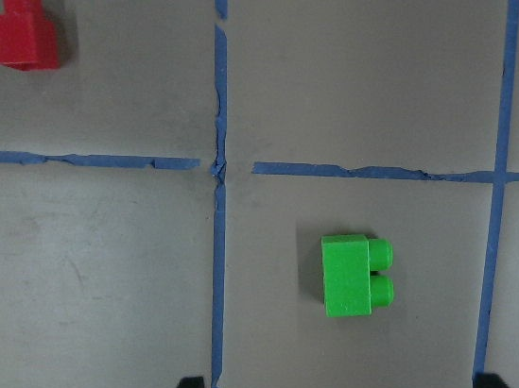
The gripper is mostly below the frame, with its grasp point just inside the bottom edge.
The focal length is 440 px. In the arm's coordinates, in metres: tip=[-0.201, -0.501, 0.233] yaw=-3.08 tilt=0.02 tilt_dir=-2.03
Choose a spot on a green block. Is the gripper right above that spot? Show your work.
Green block: at (350, 255)
Where the gripper would land: (318, 270)
Offset right in the image ≈ 0.025 m
Offset up in the image ≈ 0.017 m
Image right, in the arm's axes = (cos(yaw), sin(yaw)) = (cos(-3.08), sin(-3.08)) = (-0.998, -0.062)
Image up, in the arm's axes = (-sin(yaw), cos(yaw)) = (0.062, -0.998)
Move = offset right × image right + offset up × image up = 0.025 × (-0.998, -0.062) + 0.017 × (0.062, -0.998) = (-0.024, -0.019) m
Goal = tip + move = (-0.201, -0.501) + (-0.024, -0.019) = (-0.225, -0.520) m
Distance to move = √((-0.024)² + (-0.019)²) = 0.031 m
Lined up (within 0.02 m)? 0.031 ≥ 0.02, so no
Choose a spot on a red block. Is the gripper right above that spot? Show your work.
Red block: at (28, 35)
Where the gripper would land: (318, 270)
Offset right in the image ≈ -0.216 m
Offset up in the image ≈ 0.193 m
Image right, in the arm's axes = (cos(yaw), sin(yaw)) = (cos(-3.08), sin(-3.08)) = (-0.998, -0.062)
Image up, in the arm's axes = (-sin(yaw), cos(yaw)) = (0.062, -0.998)
Move = offset right × image right + offset up × image up = -0.216 × (-0.998, -0.062) + 0.193 × (0.062, -0.998) = (0.228, -0.179) m
Goal = tip + move = (-0.201, -0.501) + (0.228, -0.179) = (0.027, -0.680) m
Distance to move = √(0.228² + (-0.179)²) = 0.290 m
Lined up (within 0.02 m)? 0.290 ≥ 0.02, so no
